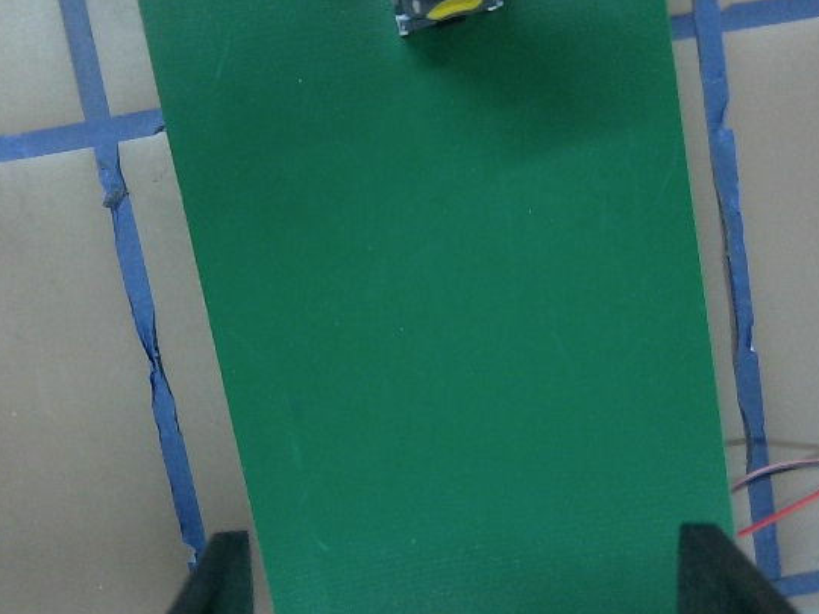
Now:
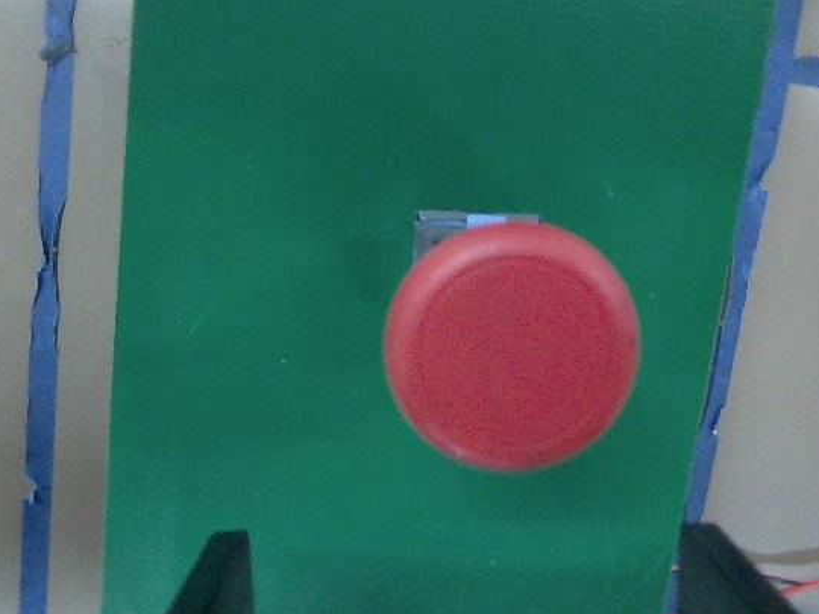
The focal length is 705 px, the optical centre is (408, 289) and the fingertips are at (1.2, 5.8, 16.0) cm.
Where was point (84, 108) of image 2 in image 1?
[148, 235]
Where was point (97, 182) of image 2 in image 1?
[176, 290]
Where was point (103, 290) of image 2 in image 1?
[207, 375]
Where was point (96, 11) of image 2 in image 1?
[136, 157]
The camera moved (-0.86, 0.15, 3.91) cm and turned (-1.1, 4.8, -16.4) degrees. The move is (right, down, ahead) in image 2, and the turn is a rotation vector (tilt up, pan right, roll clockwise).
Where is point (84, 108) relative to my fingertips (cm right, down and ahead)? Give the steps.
Match in image 1: (148, 235)
Lens distortion: small
Without the rotation = (148, 235) rotated by (1.1, -4.8, 16.4) degrees = (108, 137)
Parallax in y = 137 - 108 = 29 px
Pixels from centre = 137 - 289 = -152 px
Depth = (focal length * move down - pixels from centre * move ahead) / parallax = (705 * 0.15 - (-152) * 3.91) / 29 = (105.75 - (-594.32)) / 29 = 700.07 / 29 = 24.1 cm
Right of the camera = (x - centre x) * depth / focal length = (84 - 408) * 24.1 / 705 = -11.1 cm
Down from the camera = (y - centre y) * depth / focal length = (108 - 289) * 24.1 / 705 = -6.2 cm
From the fingertips = (right, down, depth) - fingertips = (-11.1, -6.2, 24.1) - (1.2, 5.8, 16.0) = (-12.3, -12.0, 8.1) cm
Would closing now pinch that exact spot? no
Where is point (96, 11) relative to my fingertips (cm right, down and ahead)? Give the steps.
Match in image 1: (136, 157)
Lens distortion: small
Without the rotation = (136, 157) rotated by (1.1, -4.8, 16.4) degrees = (118, 55)
Parallax in y = 55 - 11 = 44 px
Pixels from centre = 55 - 289 = -234 px
Depth = (focal length * move down - pixels from centre * move ahead) / parallax = (705 * 0.15 - (-234) * 3.91) / 44 = (105.75 - (-914.94)) / 44 = 1020.69 / 44 = 23.2 cm
Right of the camera = (x - centre x) * depth / focal length = (96 - 408) * 23.2 / 705 = -10.3 cm
Down from the camera = (y - centre y) * depth / focal length = (11 - 289) * 23.2 / 705 = -9.1 cm
From the fingertips = (right, down, depth) - fingertips = (-10.3, -9.1, 23.2) - (1.2, 5.8, 16.0) = (-11.5, -14.9, 7.2) cm
Would closing now pinch that exact spot? no
